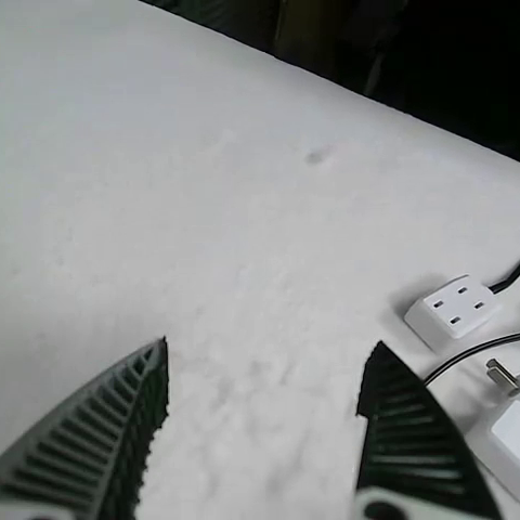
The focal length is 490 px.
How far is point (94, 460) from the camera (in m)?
0.086
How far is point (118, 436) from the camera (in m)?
0.092
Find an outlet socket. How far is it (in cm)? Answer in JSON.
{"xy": [453, 308], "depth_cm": 27.0}
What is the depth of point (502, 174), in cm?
38.8
